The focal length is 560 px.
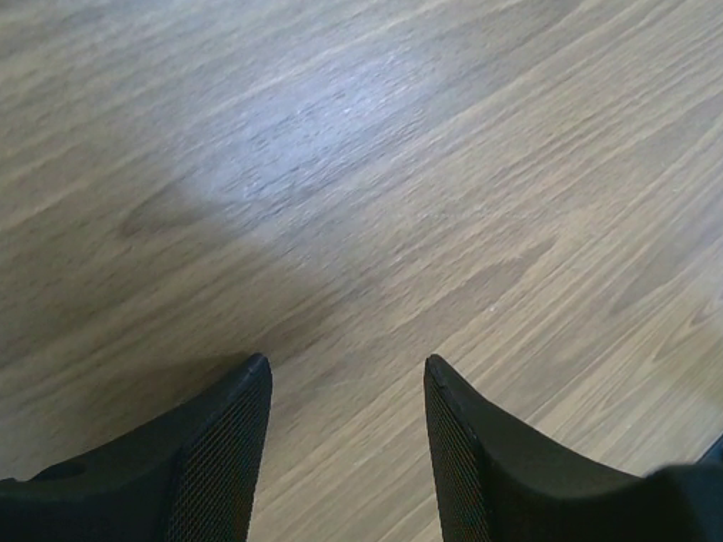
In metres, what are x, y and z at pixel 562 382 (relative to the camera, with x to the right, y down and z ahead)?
(0.093, 0.052, 0.255)

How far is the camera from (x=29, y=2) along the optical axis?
96 millimetres

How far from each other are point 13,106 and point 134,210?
28 millimetres

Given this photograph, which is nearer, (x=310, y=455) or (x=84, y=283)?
(x=84, y=283)

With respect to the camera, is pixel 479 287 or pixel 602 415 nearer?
pixel 479 287

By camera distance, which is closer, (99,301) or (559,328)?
(99,301)

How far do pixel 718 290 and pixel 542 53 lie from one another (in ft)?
0.763

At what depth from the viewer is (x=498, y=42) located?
15.8 cm

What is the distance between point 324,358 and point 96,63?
9.6cm

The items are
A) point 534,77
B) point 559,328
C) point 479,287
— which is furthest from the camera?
point 559,328

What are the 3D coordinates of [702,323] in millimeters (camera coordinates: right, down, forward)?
(204, 31, 329)

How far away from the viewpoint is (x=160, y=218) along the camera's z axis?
12.1 cm

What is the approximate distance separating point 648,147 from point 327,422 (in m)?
0.165

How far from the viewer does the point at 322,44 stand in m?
0.129

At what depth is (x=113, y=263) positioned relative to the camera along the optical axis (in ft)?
0.390

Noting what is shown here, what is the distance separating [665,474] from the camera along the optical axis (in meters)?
0.035

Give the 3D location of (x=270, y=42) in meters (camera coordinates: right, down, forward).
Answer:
(-0.020, -0.049, 0.121)

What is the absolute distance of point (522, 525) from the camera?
5.4 cm

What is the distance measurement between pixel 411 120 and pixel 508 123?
1.52 inches

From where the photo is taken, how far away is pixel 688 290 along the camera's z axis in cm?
29.8

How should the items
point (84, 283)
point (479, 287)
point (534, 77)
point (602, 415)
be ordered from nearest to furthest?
point (84, 283) → point (534, 77) → point (479, 287) → point (602, 415)

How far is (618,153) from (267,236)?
0.145 m

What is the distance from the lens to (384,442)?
195 mm
